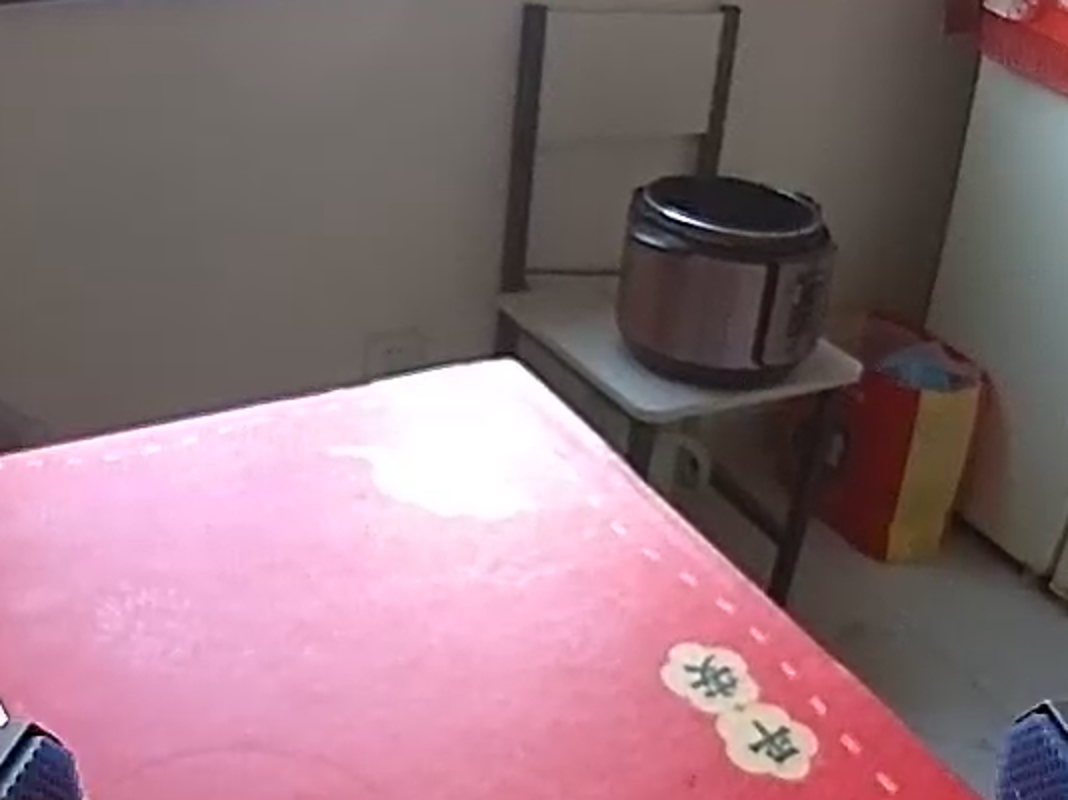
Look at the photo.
> Hit the rice cooker sideways toward the nearest side edge of the frame. Which way is that, right or left?
Right.
> If I flick the rice cooker sideways toward whichever left-or-right border of the image is farthest, does it go left or right?
Left.
